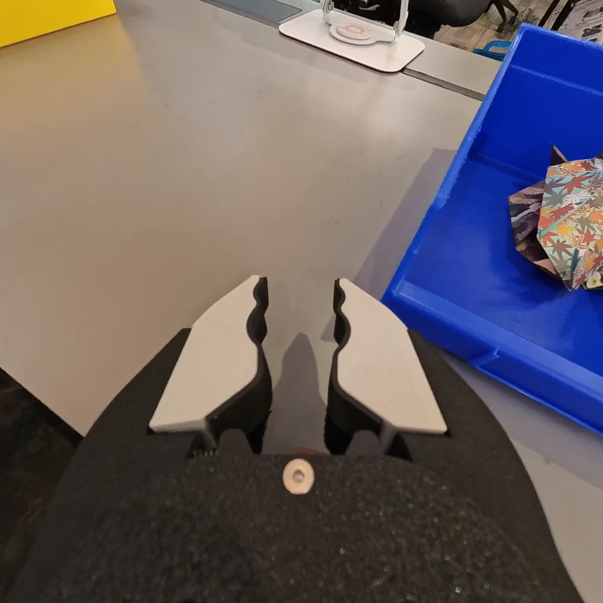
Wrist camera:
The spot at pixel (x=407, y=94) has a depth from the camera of 37 cm.
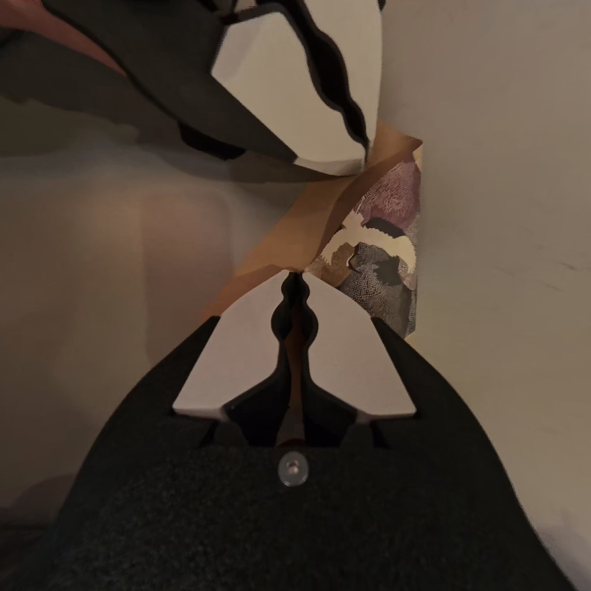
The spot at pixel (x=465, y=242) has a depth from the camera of 14 cm.
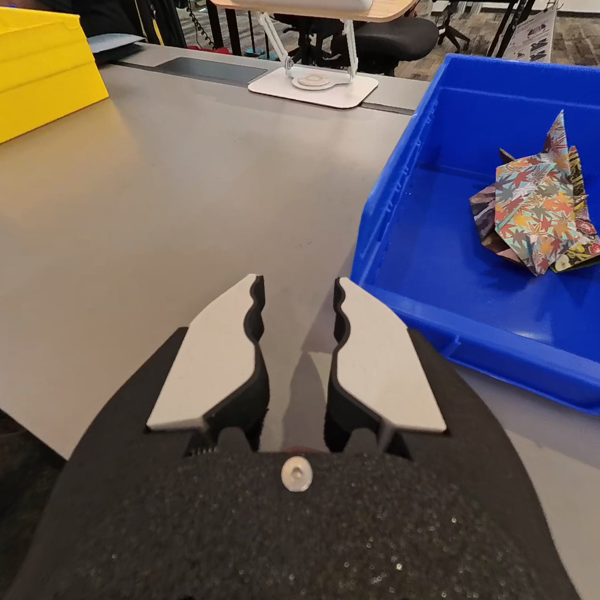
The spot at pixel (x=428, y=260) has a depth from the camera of 23 cm.
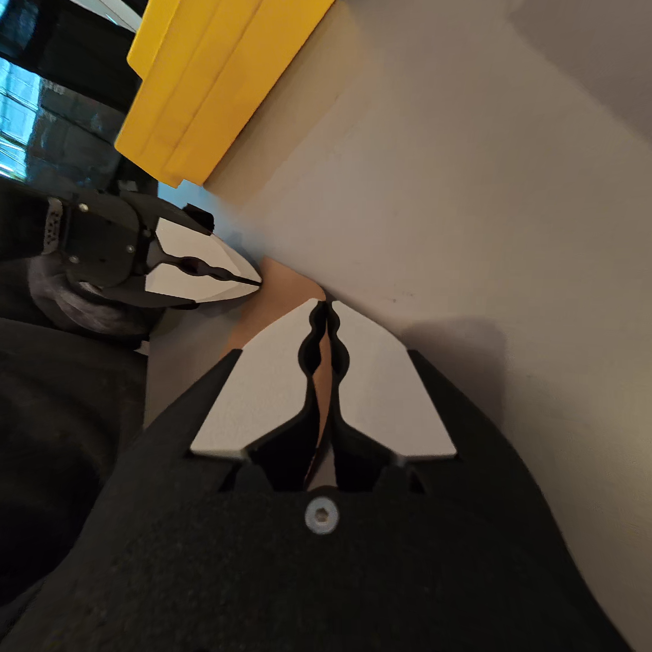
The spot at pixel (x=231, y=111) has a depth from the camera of 32 cm.
